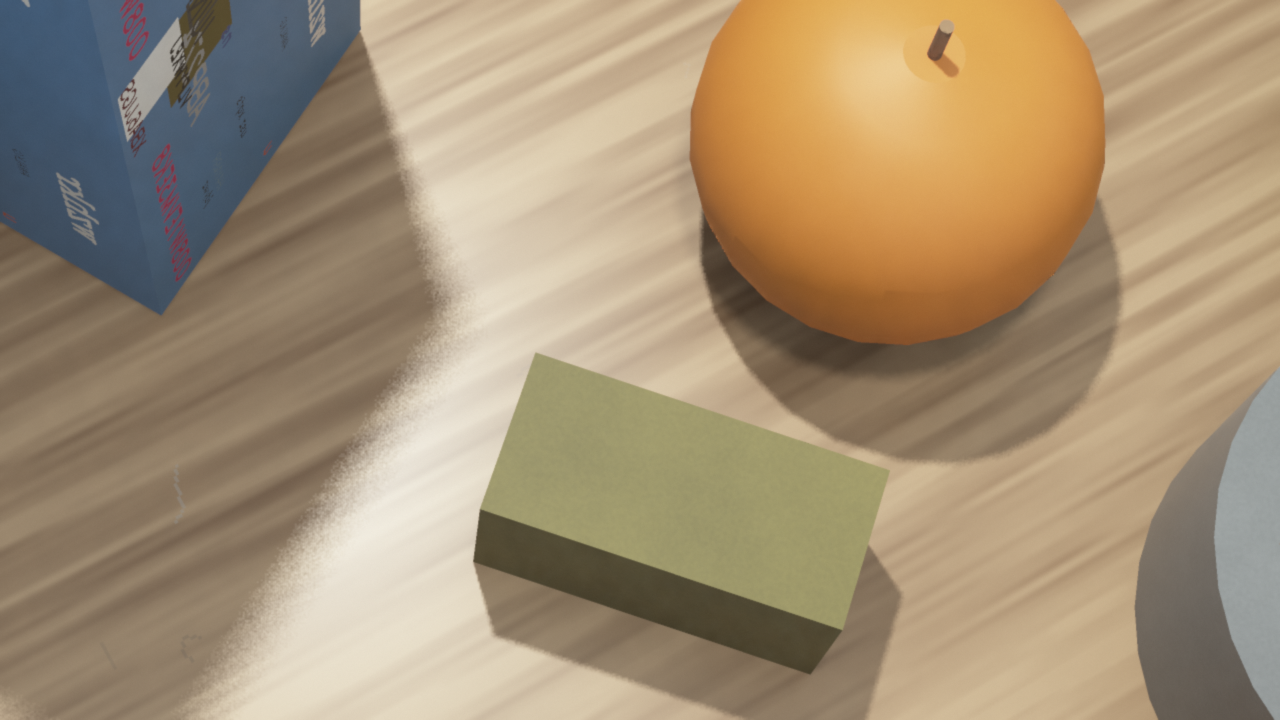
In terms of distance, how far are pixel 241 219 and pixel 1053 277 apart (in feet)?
0.50

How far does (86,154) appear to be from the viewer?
413 millimetres

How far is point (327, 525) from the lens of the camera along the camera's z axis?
462 mm

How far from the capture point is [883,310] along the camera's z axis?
44.2 cm

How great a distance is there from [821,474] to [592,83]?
0.10 meters

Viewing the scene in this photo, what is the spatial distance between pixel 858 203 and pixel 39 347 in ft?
0.50

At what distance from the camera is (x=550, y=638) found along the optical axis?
18.08 inches

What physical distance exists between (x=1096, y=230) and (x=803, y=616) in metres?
0.11

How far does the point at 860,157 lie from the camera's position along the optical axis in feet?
1.40

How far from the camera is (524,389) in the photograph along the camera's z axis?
438mm

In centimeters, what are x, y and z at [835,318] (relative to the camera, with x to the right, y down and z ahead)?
(3.4, -0.7, 44.8)

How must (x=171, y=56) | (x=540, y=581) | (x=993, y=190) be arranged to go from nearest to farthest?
(x=171, y=56) < (x=993, y=190) < (x=540, y=581)

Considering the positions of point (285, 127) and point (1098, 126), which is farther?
point (285, 127)

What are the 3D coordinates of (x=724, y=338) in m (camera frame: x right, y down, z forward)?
(0.016, -0.004, 0.481)

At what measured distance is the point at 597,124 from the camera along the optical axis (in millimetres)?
493

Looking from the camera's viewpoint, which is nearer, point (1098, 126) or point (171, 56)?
point (171, 56)

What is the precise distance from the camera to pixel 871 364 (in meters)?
0.48

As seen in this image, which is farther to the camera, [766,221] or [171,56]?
[766,221]

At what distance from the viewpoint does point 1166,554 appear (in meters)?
0.46

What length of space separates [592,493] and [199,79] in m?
0.09

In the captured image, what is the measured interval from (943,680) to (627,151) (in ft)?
0.38

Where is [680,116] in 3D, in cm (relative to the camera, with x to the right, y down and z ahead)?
(0.8, -4.7, 49.5)

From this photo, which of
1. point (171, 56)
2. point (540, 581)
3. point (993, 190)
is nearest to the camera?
point (171, 56)
